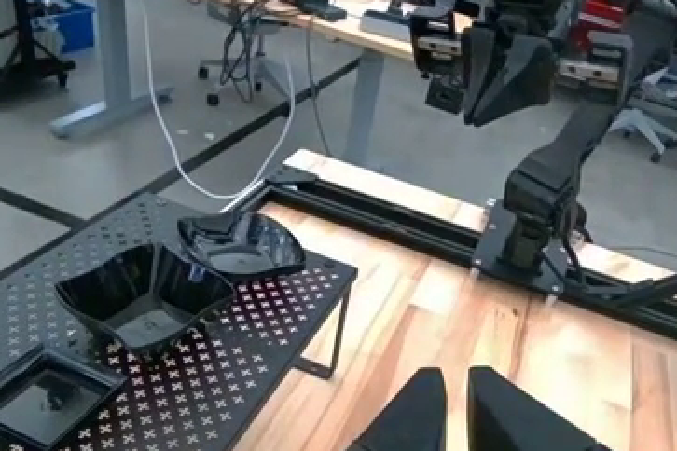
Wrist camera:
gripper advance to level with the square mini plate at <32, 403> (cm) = 20.7
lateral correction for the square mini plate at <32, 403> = left
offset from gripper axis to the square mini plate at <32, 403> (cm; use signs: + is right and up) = (-22.6, -12.3)
